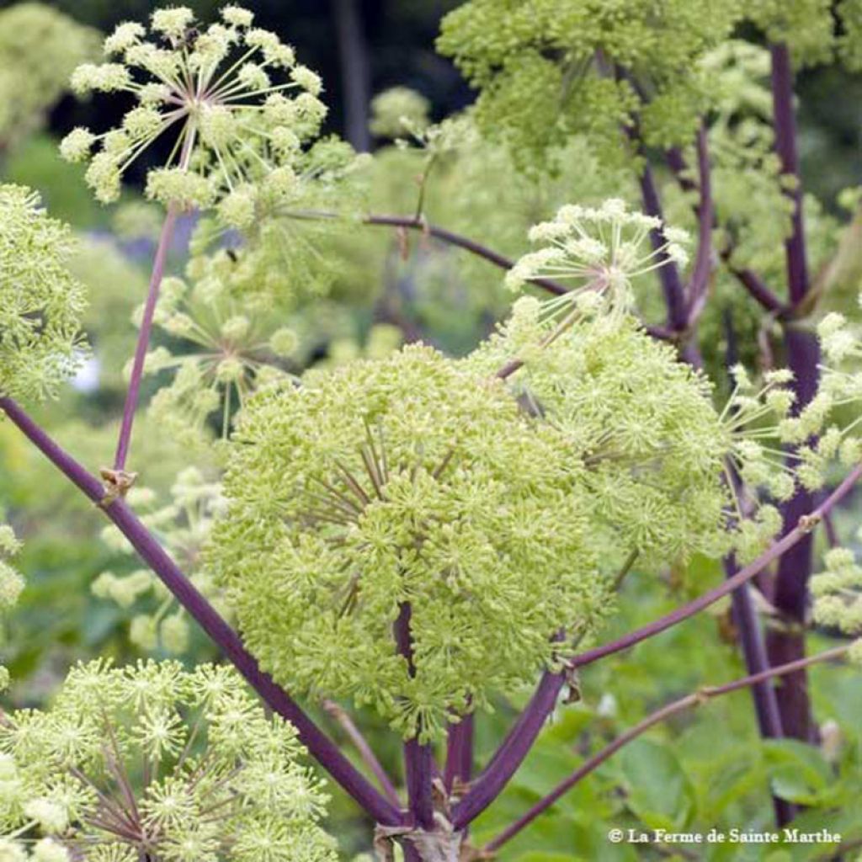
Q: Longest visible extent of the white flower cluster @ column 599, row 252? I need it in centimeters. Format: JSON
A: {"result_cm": 8}
